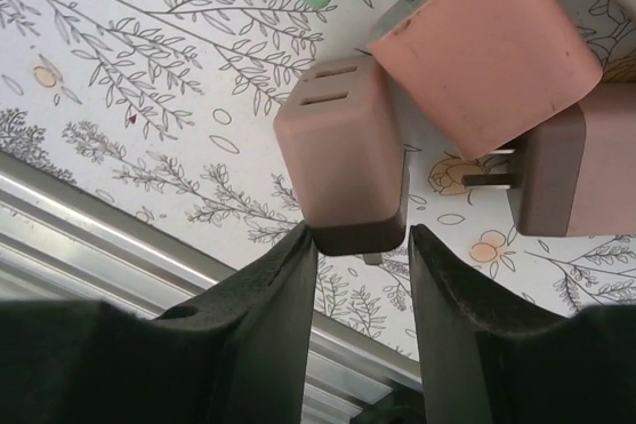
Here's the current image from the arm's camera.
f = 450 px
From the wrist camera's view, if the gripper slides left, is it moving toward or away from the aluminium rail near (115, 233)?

toward

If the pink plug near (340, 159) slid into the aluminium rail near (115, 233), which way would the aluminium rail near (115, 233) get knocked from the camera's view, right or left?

left

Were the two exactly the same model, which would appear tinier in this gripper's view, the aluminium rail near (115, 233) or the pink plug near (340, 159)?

the aluminium rail

